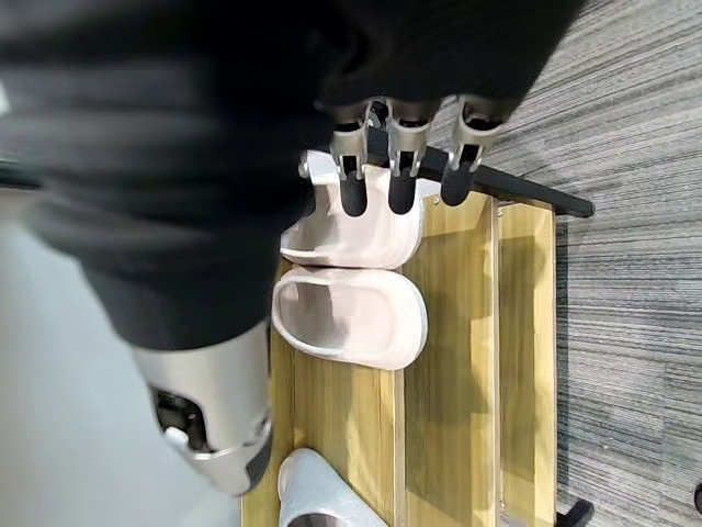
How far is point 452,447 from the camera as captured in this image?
0.478 m

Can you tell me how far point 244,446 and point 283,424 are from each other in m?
0.439

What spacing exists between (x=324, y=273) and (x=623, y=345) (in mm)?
524

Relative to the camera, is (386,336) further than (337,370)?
No

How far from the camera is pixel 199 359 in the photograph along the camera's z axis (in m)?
0.057

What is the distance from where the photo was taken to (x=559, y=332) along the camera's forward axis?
0.628 metres

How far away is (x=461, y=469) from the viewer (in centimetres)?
46.8

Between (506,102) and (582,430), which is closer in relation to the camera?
(506,102)

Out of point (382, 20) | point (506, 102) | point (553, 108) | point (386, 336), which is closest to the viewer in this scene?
point (382, 20)

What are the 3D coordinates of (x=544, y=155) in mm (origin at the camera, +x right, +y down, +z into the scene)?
(385, -235, 641)

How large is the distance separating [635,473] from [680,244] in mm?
362

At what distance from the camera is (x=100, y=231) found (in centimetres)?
4.6

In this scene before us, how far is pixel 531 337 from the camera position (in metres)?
0.571

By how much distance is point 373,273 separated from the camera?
1.067 ft

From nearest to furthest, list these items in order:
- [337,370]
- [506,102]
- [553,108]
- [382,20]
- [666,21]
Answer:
1. [382,20]
2. [506,102]
3. [337,370]
4. [666,21]
5. [553,108]

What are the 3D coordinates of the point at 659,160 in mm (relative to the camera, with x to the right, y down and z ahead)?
(487, -183, 514)

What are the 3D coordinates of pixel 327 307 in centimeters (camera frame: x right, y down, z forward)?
(-1.0, 2.8, 36.7)

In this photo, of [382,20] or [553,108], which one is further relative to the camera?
[553,108]

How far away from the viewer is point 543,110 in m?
0.639

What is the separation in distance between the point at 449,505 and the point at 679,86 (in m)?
0.693

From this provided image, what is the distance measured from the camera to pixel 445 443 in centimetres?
48.6

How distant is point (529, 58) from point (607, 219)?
657 millimetres
